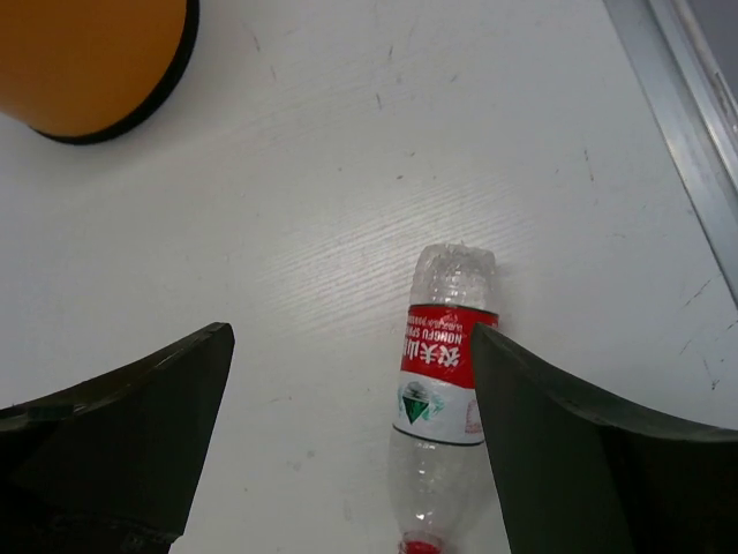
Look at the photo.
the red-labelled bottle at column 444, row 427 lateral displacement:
54mm right
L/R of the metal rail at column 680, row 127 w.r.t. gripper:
right
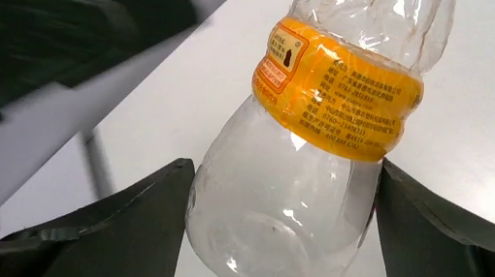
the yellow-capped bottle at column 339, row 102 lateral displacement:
17mm right
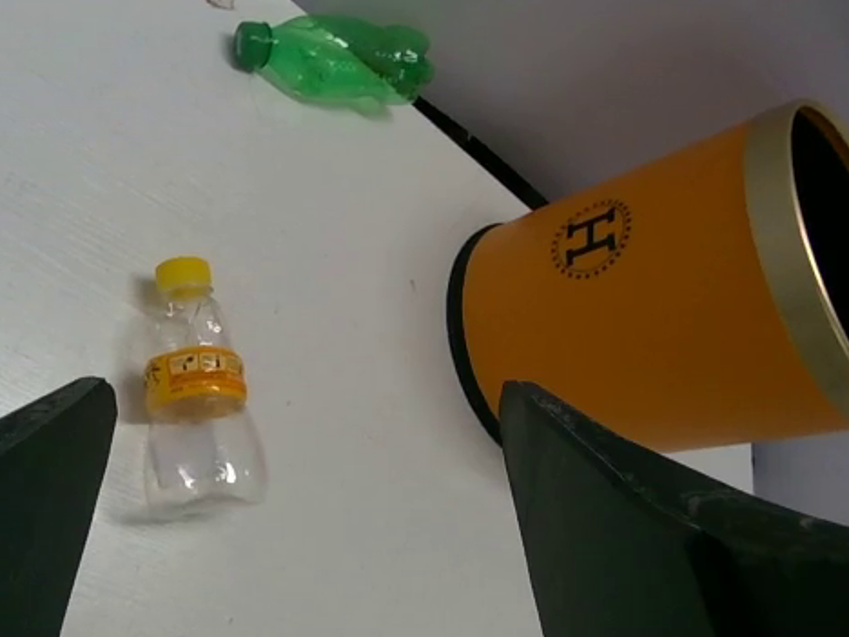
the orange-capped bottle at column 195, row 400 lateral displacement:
67mm left
